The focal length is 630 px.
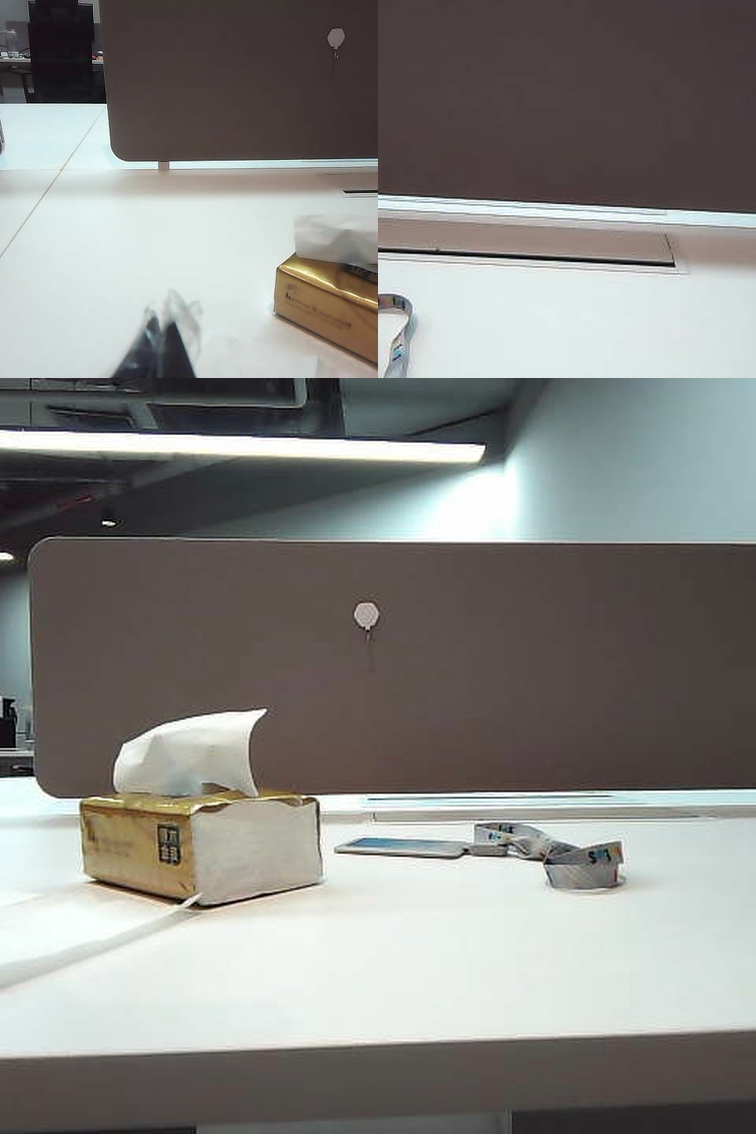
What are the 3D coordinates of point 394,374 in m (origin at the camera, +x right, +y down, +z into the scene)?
(-0.118, 0.127, 0.426)

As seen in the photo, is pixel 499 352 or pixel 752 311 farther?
pixel 752 311

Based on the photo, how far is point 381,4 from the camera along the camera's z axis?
0.692 metres

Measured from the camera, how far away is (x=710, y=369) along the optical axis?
464mm

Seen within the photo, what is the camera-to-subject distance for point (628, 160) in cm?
73.9

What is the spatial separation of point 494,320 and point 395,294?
85mm

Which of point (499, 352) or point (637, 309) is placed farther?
point (637, 309)

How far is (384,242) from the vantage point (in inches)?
26.66

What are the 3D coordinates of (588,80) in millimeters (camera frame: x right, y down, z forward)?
(24, -121, 710)

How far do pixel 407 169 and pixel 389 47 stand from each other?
13.8 centimetres

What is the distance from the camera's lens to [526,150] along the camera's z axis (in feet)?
2.423

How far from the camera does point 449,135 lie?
736 millimetres

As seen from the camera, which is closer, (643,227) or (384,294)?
(384,294)

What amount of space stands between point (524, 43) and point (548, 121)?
0.295ft

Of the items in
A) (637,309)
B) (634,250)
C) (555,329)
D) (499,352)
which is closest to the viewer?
(499,352)

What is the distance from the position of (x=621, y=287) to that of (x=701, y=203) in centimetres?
21.1

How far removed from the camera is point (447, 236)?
699 mm

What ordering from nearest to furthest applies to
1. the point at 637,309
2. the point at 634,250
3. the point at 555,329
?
the point at 555,329
the point at 637,309
the point at 634,250

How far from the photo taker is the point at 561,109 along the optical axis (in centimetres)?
72.1

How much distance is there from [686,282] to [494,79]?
309 millimetres

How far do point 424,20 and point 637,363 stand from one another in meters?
0.439

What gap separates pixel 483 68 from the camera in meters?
0.709

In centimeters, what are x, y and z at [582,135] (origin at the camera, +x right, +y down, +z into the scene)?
(1.9, -6.1, 73.0)
